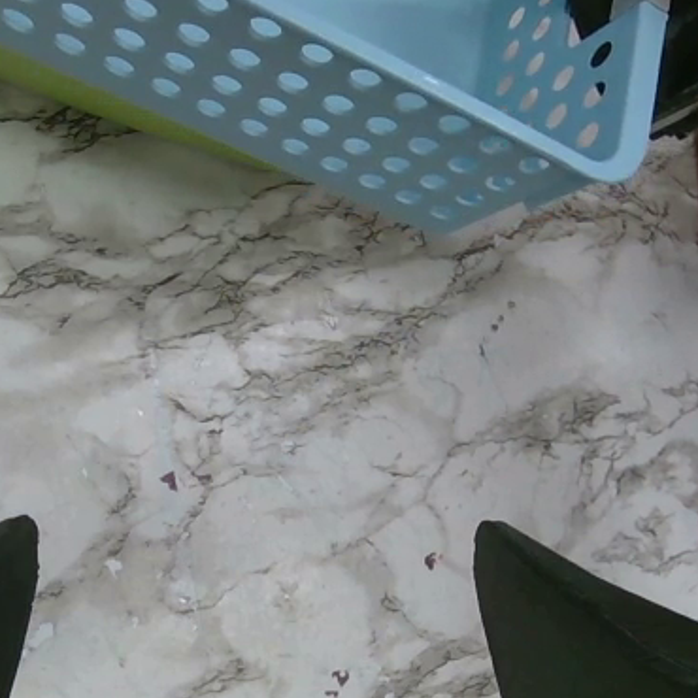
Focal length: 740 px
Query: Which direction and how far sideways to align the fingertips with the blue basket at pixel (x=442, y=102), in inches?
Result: Just about 2.0 in to the right.
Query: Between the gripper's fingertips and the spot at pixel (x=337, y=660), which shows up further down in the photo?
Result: In the photo, the spot at pixel (x=337, y=660) appears further down.
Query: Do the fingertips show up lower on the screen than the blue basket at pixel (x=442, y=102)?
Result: Yes.
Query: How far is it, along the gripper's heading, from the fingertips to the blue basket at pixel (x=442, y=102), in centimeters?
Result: That'd be 12.3 cm.
